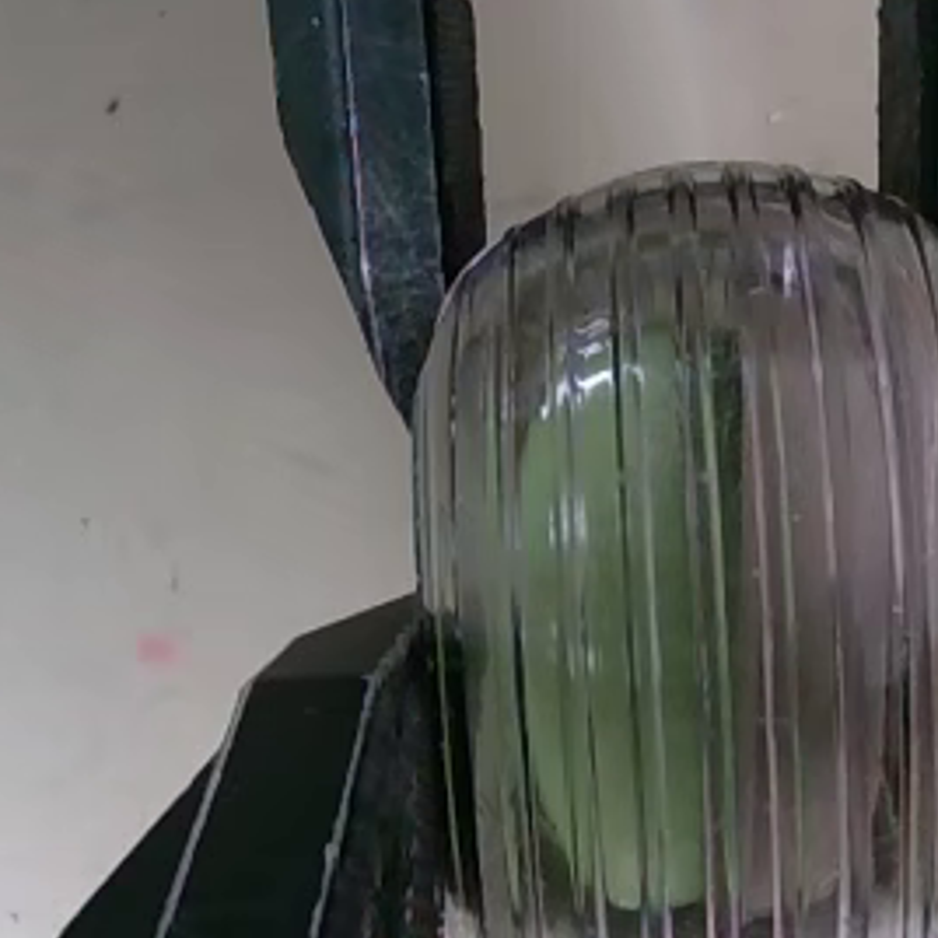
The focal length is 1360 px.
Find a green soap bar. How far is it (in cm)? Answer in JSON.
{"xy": [621, 621], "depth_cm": 8.4}
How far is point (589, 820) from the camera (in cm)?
8.7
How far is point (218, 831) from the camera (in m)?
0.07
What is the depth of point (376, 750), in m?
0.08
